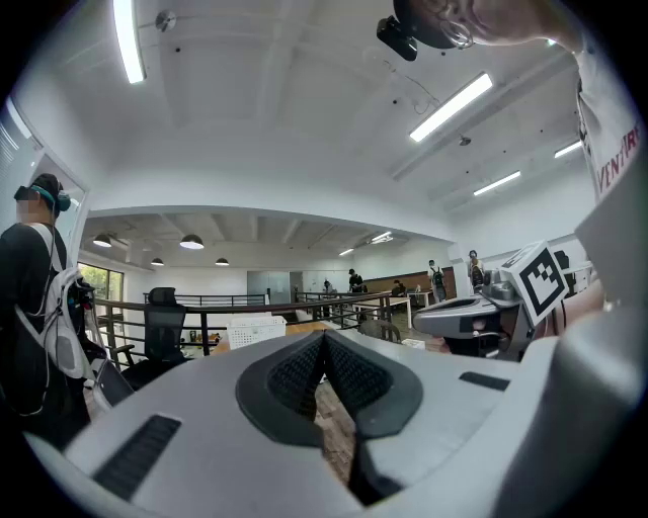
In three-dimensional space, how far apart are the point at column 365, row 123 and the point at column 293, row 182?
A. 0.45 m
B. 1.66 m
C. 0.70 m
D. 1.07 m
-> B
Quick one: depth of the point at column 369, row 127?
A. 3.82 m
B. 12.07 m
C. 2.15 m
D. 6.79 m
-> C
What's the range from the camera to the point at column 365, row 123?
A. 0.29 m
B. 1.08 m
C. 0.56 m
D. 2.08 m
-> D
